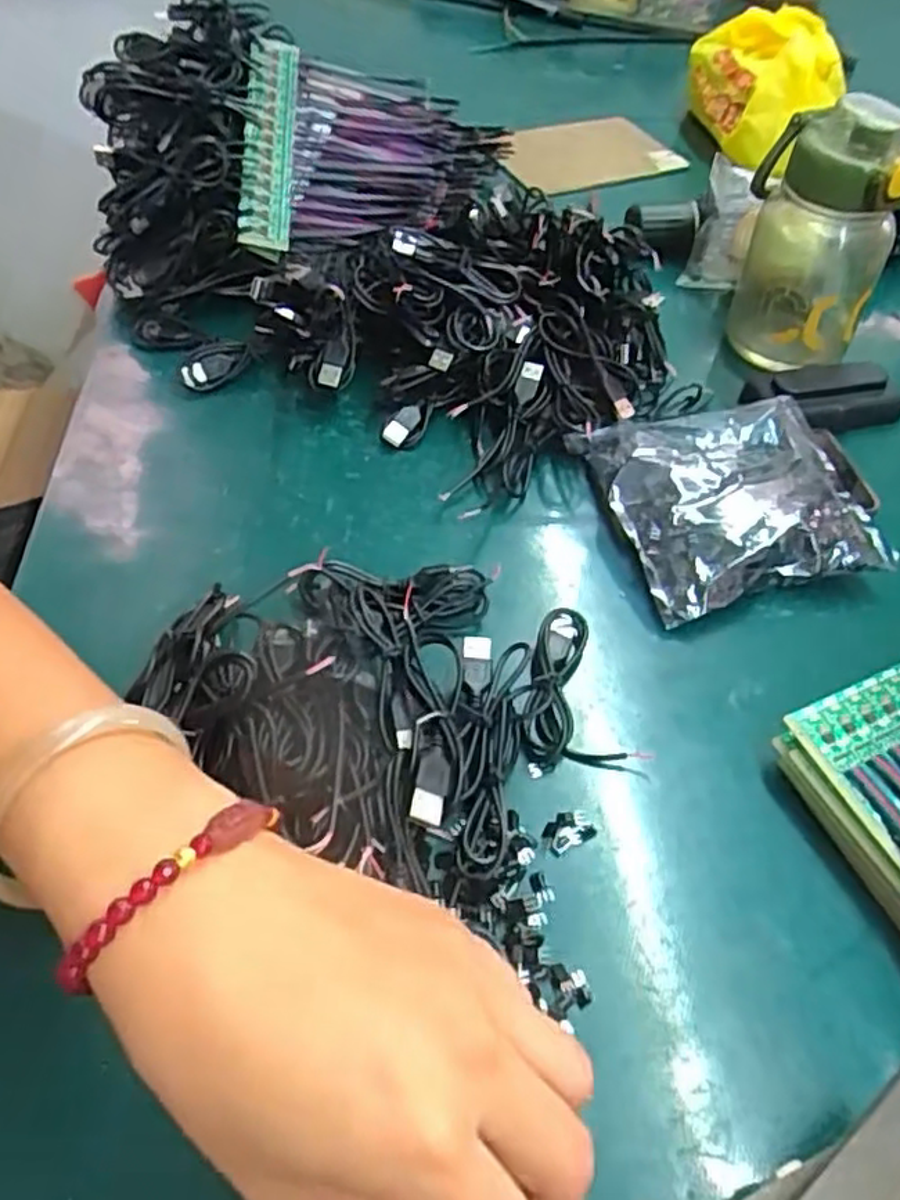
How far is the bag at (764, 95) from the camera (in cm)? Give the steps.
Endpoints: (701, 126), (826, 22)
True size ≈ 14.8 cm
Size in pixels = √((826 - 701)² + (126 - 22)²) = 163 px
Focal length ≈ 840 px
Depth = focal length · true size / size in pixels = 840 · 14.8 / 163 = 76.3 cm
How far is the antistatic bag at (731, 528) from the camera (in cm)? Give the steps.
Endpoints: (568, 438), (895, 565)
True size ≈ 20.2 cm
Size in pixels = √((895 - 568)² + (565 - 438)²) = 351 px
Depth = focal length · true size / size in pixels = 840 · 20.2 / 351 = 48.3 cm
